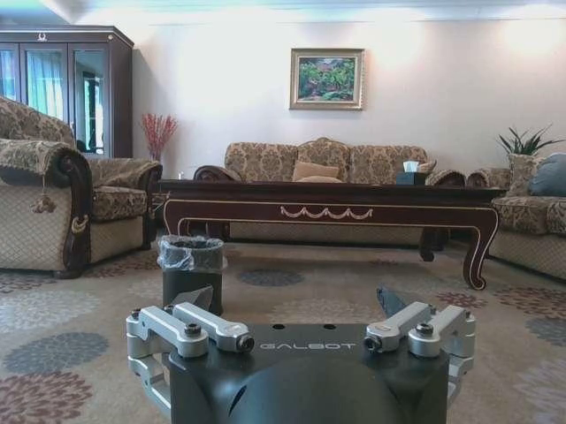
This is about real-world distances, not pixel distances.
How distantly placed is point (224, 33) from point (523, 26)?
3159mm

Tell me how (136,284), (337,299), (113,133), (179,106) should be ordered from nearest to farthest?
(337,299), (136,284), (113,133), (179,106)

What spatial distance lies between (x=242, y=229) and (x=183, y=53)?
226.5 centimetres

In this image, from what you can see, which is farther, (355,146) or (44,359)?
(355,146)

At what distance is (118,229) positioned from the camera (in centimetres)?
213.6

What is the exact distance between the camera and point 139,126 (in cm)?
397.1

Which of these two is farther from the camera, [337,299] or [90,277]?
[90,277]

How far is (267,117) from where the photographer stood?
384.6 cm

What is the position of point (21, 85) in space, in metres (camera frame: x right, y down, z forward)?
(-2.694, -1.359, 3.597)

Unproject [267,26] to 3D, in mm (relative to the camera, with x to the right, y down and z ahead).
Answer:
(-123, -2075, 3779)

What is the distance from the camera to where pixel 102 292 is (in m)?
1.518

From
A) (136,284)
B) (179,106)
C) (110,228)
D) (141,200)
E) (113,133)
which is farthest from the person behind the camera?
(179,106)

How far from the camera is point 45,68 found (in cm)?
362.8

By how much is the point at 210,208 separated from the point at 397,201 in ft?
3.067

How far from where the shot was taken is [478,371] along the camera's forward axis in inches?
35.67

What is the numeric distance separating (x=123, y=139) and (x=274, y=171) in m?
1.723

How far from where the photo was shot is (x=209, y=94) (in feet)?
12.733

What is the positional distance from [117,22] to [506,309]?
454.4 cm

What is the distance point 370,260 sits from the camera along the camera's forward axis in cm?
238.8

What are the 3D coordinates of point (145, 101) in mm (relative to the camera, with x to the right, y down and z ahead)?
(-1524, -1301, 3943)

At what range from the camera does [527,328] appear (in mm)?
1225

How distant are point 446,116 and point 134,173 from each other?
3.164m

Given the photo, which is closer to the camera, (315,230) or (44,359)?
(44,359)
